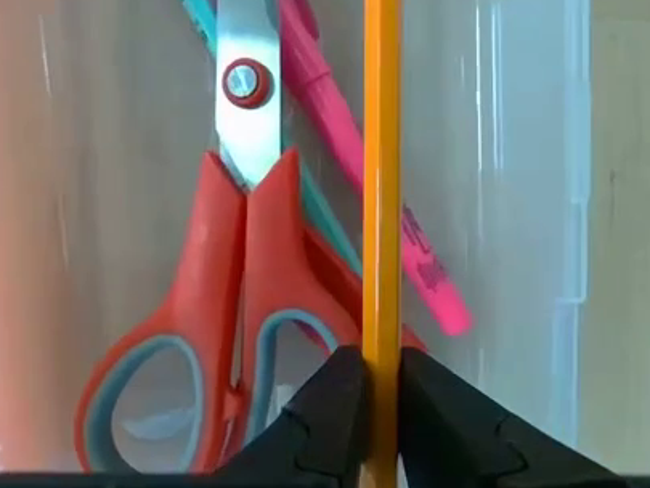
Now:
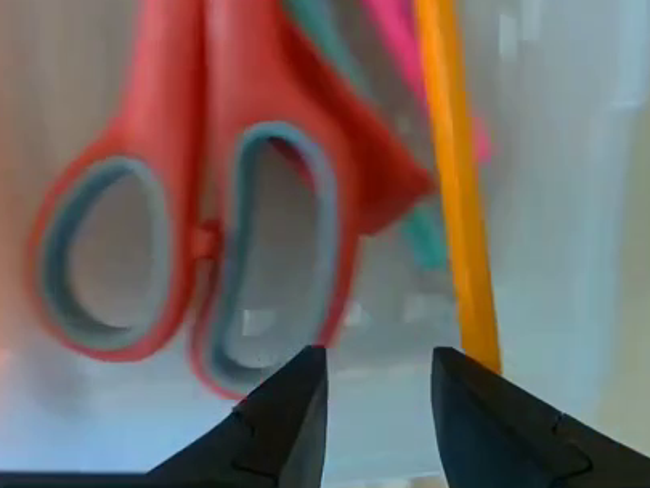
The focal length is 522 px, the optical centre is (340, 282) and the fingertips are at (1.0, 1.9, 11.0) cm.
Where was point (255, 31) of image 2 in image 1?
[281, 236]
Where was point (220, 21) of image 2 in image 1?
[254, 229]
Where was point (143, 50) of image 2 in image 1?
[190, 252]
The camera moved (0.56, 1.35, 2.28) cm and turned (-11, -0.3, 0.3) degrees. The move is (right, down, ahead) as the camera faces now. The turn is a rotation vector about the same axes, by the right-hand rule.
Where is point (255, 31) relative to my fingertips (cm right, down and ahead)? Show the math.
In image 1: (281, 236)
Lens distortion: small
Without the rotation = (281, 236) rotated by (11, 0.3, -0.3) degrees = (281, 132)
Parallax in y = 132 - 31 = 101 px
Pixels from centre = 132 - 282 = -150 px
Depth = (focal length * move down - pixels from centre * move ahead) / parallax = (522 * 1.35 - (-150) * 2.28) / 101 = (704.7 - (-342)) / 101 = 1046.7 / 101 = 10.4 cm
Right of the camera = (x - centre x) * depth / focal length = (255 - 340) * 10.4 / 522 = -1.7 cm
Down from the camera = (y - centre y) * depth / focal length = (31 - 282) * 10.4 / 522 = -5.0 cm
From the fingertips = (right, down, depth) - fingertips = (-1.7, -5.0, 10.4) - (1.0, 1.9, 11.0) = (-2.7, -6.9, -0.6) cm
Between the fingers? no
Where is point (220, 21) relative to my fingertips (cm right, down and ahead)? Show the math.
In image 1: (254, 229)
Lens distortion: small
Without the rotation = (254, 229) rotated by (11, 0.3, -0.3) degrees = (253, 125)
Parallax in y = 125 - 21 = 104 px
Pixels from centre = 125 - 282 = -157 px
Depth = (focal length * move down - pixels from centre * move ahead) / parallax = (522 * 1.35 - (-157) * 2.28) / 104 = (704.7 - (-357.96)) / 104 = 1062.66 / 104 = 10.2 cm
Right of the camera = (x - centre x) * depth / focal length = (220 - 340) * 10.2 / 522 = -2.3 cm
Down from the camera = (y - centre y) * depth / focal length = (21 - 282) * 10.2 / 522 = -5.1 cm
From the fingertips = (right, down, depth) - fingertips = (-2.3, -5.1, 10.2) - (1.0, 1.9, 11.0) = (-3.3, -7.0, -0.8) cm
Between the fingers? no
